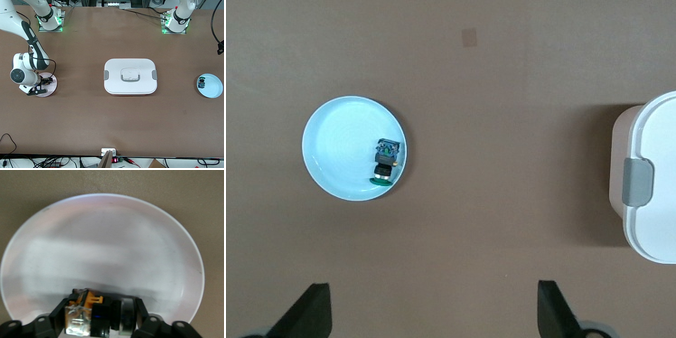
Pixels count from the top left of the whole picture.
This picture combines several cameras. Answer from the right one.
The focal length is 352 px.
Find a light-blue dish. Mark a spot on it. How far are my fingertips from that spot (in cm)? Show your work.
Where the fingertips would meet: pixel (436, 288), depth ≈ 16.4 cm
Light-blue dish: pixel (337, 143), depth ≈ 61.8 cm
Ahead = object depth - fingertip depth = 61.8 - 16.4 = 45.4 cm
Right of the fingertips ≈ -20.3 cm
Down from the fingertips ≈ -8.4 cm
Total distance = sqrt(ahead^2 + right^2 + down^2) = sqrt(45.4^2 + (-20.3)^2 + (-8.4)^2) = 50.4 cm
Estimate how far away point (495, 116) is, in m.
0.601
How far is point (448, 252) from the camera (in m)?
0.645
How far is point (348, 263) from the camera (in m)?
0.658
